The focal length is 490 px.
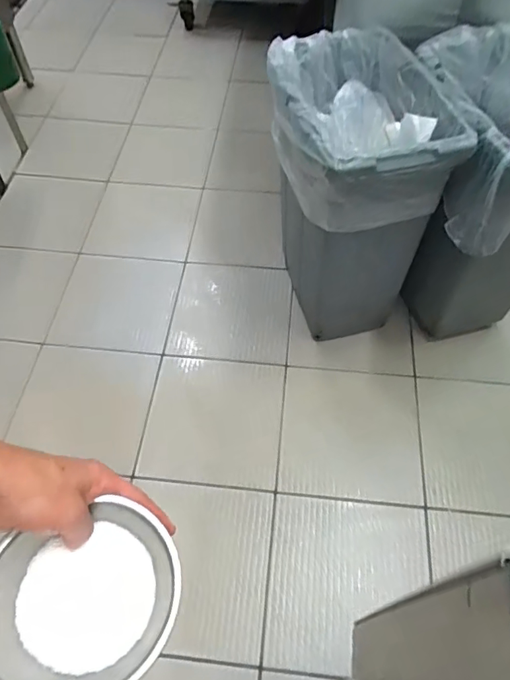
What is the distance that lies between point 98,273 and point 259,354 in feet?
1.87

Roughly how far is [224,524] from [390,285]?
1.983 ft

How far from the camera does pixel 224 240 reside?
5.050 feet

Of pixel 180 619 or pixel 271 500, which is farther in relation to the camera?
pixel 271 500

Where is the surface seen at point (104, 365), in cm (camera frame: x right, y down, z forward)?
(-37.4, 6.3, 122.5)

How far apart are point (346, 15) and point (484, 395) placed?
863 millimetres

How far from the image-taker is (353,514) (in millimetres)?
989

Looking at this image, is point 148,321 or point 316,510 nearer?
point 316,510

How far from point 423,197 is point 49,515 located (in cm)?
73.2

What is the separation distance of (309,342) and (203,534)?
0.50m

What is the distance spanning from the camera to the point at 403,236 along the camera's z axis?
0.95 m

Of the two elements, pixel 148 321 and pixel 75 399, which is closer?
pixel 75 399

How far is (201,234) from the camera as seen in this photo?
4.721ft

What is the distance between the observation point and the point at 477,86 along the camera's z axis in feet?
3.15

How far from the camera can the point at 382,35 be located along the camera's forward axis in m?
0.93

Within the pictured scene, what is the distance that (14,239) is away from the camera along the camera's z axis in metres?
1.51

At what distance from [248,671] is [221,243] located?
111.4 centimetres

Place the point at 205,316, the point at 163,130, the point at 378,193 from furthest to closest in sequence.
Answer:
the point at 163,130 → the point at 205,316 → the point at 378,193

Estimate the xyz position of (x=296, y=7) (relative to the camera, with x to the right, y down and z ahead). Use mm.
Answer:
(171, -1382, 2045)

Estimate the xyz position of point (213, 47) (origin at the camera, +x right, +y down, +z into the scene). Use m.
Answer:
(-0.180, -1.252, 2.109)

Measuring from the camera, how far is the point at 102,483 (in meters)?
0.42

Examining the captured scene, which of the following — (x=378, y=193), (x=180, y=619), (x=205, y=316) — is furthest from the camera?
(x=205, y=316)

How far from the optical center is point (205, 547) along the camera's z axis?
96.2 centimetres
